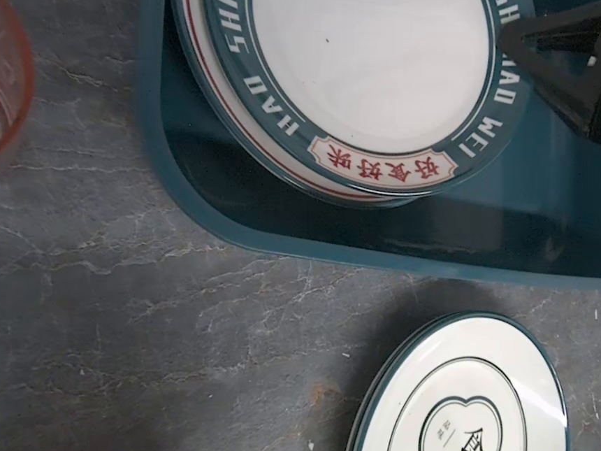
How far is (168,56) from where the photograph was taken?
0.259 m

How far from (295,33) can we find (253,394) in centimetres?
18.6

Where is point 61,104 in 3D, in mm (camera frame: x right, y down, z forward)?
(-105, -50, 246)

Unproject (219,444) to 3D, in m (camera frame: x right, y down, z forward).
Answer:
(-0.040, 0.109, 0.256)

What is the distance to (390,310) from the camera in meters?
0.309

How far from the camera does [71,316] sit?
0.237 meters

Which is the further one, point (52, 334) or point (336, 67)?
point (336, 67)

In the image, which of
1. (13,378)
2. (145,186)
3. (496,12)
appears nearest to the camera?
(13,378)

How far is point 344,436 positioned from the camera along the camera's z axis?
0.941 ft

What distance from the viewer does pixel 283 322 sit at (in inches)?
10.88

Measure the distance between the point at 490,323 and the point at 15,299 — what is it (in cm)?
26.7

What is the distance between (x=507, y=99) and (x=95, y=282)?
0.258 metres

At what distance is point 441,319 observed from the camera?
293 millimetres

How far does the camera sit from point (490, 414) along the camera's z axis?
1.053ft

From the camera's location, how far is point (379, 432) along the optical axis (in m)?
0.277

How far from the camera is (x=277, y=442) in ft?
0.882

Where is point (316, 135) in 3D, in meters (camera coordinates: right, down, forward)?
(0.011, -0.044, 0.256)

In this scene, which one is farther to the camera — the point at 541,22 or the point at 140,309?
the point at 541,22

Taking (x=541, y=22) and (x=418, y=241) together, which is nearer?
(x=541, y=22)

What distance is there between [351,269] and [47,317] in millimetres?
158

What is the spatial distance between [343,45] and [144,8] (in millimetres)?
117

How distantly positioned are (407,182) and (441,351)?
0.113 m

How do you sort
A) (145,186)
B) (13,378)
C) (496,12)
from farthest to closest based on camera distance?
(496,12) > (145,186) > (13,378)
